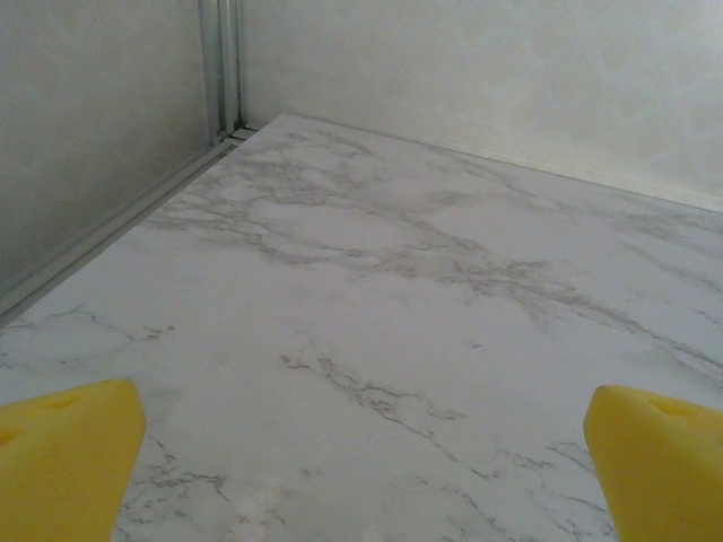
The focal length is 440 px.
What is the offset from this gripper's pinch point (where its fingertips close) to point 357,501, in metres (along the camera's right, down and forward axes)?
(-0.002, 0.067, 0.087)

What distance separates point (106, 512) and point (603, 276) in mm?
341

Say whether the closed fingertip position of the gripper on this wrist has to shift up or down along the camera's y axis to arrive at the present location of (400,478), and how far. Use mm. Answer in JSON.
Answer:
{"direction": "down", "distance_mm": 62}

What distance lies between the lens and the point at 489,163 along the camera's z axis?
466 mm

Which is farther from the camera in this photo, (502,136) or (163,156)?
(502,136)

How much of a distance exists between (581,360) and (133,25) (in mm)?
408

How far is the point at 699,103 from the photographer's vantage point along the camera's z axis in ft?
1.281

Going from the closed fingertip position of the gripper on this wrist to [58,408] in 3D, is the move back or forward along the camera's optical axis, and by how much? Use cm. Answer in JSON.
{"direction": "back", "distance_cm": 1.8}

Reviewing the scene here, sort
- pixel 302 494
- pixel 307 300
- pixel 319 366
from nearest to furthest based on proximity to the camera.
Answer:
pixel 302 494
pixel 319 366
pixel 307 300

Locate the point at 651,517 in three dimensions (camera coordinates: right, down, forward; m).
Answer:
(0.049, 0.042, 0.074)

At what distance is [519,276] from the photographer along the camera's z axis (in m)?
0.318

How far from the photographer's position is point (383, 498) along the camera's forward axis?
0.606 feet

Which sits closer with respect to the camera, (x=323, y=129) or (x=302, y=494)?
(x=302, y=494)

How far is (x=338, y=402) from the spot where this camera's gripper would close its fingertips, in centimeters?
12.9

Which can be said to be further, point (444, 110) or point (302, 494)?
point (444, 110)

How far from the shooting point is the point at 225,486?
0.181 meters

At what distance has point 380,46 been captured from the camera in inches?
17.32

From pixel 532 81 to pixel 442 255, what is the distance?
21.9cm

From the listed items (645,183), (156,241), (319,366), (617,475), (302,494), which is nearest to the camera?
(617,475)

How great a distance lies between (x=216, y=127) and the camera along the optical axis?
1.588 feet

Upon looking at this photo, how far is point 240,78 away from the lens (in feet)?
1.643

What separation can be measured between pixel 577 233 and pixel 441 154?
0.535 ft

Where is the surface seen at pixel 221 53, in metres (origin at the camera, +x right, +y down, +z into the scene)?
(-0.146, -0.228, 0.464)

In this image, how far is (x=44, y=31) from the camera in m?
0.280

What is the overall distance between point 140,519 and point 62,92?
285mm

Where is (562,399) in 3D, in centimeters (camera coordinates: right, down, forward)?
(10.8, 7.0, 23.6)
